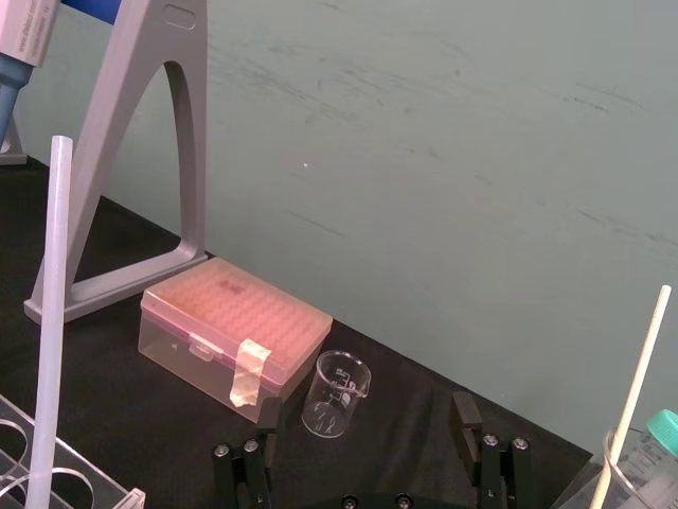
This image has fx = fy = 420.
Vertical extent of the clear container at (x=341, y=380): 4.7 centimeters
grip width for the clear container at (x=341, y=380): 3.3 centimeters
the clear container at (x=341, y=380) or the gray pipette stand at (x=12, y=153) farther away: The gray pipette stand
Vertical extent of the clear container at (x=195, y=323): 5.2 centimeters
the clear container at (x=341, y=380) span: 5.9 centimeters
